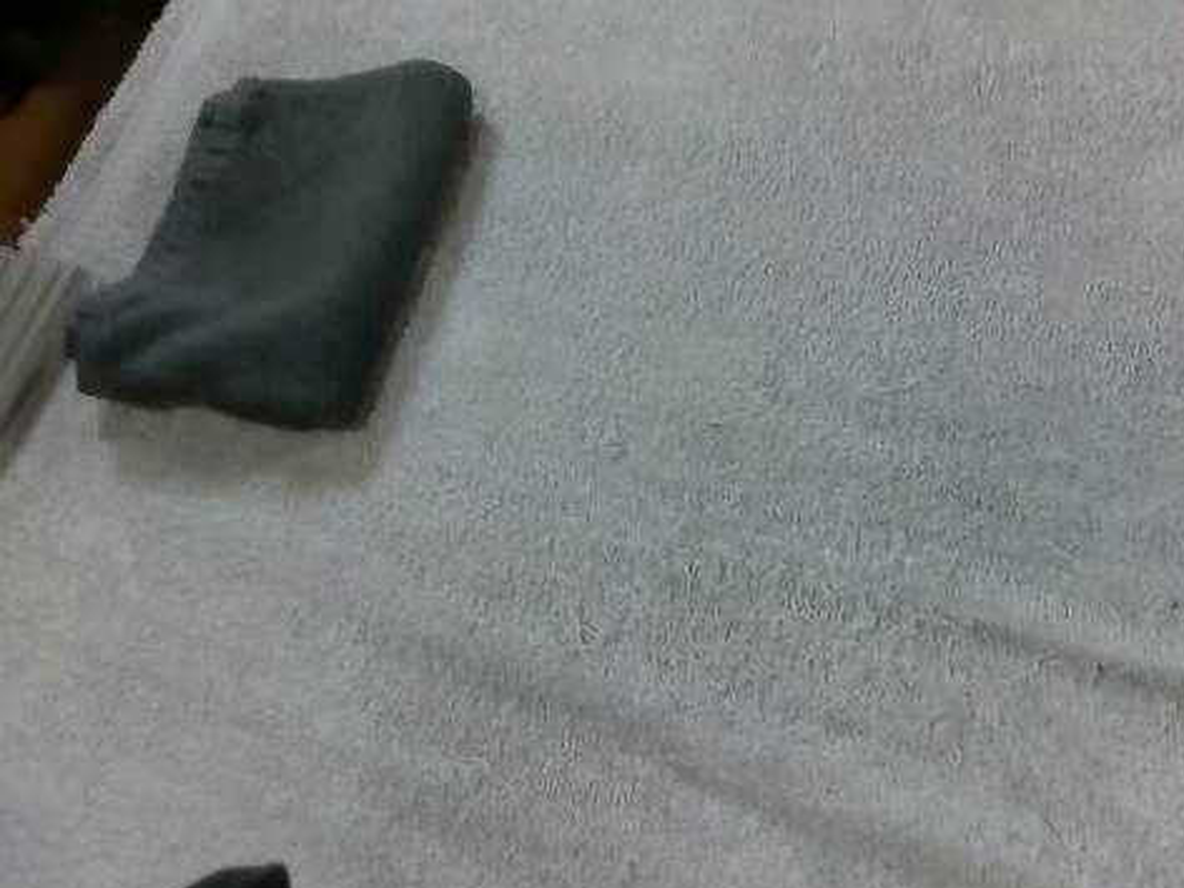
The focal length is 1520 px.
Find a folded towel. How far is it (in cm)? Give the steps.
Pixel: (277, 237)
Opposite edges: (203, 408), (334, 79)
Size in pixels = √((334 − 203)² + (408 − 79)²) = 354 px
Physical size ≈ 14.7 cm
Depth = focal length × physical size ÷ size in pixels = 1520 × 14.7 ÷ 354 = 63.1 cm
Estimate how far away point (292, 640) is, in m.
0.56
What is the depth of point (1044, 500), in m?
0.45
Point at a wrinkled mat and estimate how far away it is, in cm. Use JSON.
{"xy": [951, 553], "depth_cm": 45.7}
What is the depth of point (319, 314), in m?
0.59
